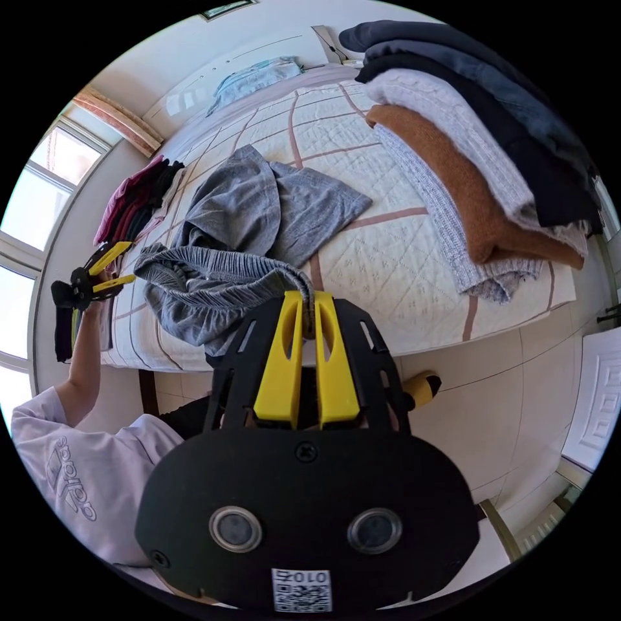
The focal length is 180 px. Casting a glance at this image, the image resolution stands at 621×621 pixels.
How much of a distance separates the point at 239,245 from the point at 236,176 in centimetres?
21.4

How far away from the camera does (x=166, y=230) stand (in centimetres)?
46.2

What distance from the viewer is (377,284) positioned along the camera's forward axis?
24.7 centimetres

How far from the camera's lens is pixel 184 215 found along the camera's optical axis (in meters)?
0.44

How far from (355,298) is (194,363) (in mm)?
409

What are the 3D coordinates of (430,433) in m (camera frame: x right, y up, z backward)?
(0.663, -0.648, -0.755)

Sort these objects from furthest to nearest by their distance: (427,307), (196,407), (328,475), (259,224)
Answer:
(196,407) > (259,224) > (427,307) > (328,475)

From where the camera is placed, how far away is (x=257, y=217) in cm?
29.7

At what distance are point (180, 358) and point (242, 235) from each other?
35.2cm

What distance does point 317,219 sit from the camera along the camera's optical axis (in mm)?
280

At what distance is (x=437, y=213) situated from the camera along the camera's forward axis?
188mm

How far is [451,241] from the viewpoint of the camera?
0.18 meters

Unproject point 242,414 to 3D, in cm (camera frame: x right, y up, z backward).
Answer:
(-2.5, -3.5, -5.7)

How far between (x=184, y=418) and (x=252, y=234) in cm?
53.3

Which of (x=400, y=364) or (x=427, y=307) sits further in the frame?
(x=400, y=364)

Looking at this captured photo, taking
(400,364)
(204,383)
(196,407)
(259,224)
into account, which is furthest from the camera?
(204,383)

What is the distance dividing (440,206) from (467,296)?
0.13 metres

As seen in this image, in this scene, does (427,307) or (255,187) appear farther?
(255,187)

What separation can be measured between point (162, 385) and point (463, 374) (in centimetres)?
249.8

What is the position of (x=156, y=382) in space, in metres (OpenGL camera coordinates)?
(-1.675, -0.708, -1.442)

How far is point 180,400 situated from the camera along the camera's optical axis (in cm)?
129.4

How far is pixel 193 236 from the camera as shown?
28.8 centimetres

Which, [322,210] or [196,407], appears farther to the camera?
[196,407]
